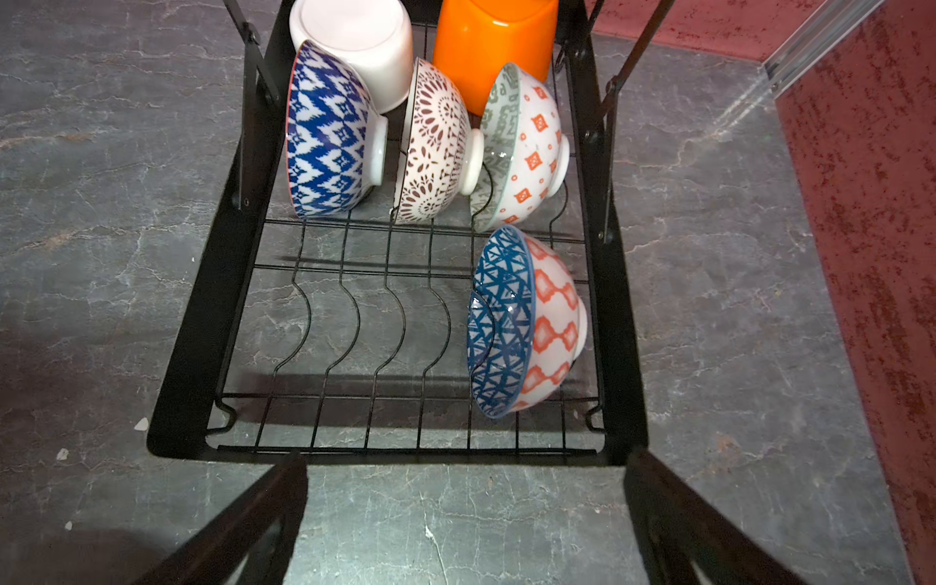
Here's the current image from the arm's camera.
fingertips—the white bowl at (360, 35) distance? 0.313m
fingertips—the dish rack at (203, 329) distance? 0.195m
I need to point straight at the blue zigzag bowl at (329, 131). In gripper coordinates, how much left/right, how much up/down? 0.080m to the left, 0.074m up
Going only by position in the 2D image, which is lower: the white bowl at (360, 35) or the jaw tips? the jaw tips
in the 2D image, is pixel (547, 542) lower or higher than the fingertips lower
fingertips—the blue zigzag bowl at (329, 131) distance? 0.197m
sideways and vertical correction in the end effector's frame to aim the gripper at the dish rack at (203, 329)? 0.158m to the left, 0.028m down
